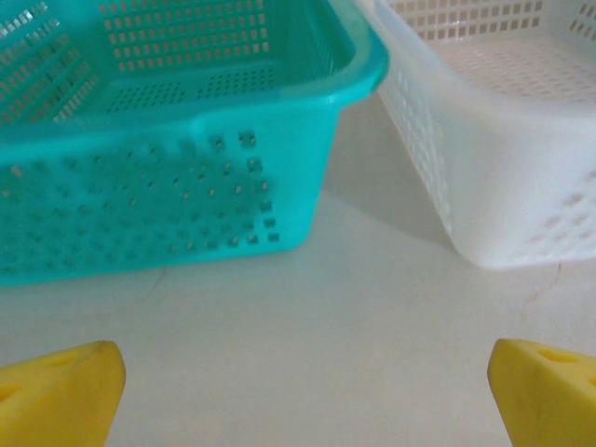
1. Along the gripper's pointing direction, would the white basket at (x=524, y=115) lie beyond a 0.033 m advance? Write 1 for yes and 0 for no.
0
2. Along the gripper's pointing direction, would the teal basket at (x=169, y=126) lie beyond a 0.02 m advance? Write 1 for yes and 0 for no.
1
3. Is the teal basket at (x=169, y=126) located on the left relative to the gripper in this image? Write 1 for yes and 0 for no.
1
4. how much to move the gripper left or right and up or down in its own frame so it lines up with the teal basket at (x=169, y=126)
0.038 m left, 0.052 m up
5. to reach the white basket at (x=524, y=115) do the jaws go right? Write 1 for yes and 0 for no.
1
